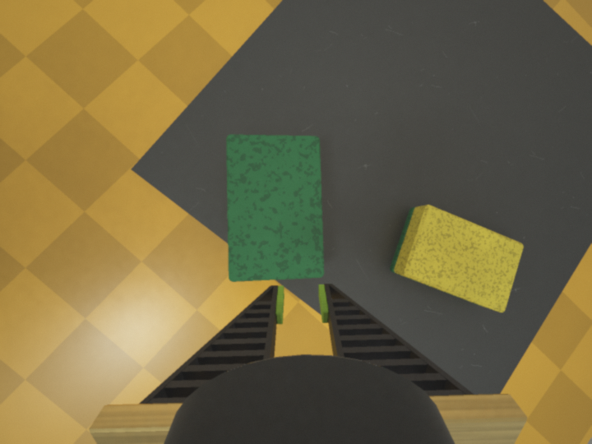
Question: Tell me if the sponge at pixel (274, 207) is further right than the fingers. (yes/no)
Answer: No

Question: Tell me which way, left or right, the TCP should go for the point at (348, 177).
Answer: Right

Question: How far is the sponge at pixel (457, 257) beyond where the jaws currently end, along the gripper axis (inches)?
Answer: 2.8 in

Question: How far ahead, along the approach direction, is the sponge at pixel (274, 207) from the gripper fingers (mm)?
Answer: 71 mm

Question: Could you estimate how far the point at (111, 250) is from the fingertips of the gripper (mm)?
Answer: 156 mm

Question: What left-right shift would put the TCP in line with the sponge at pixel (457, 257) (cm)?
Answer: Right 11.9 cm

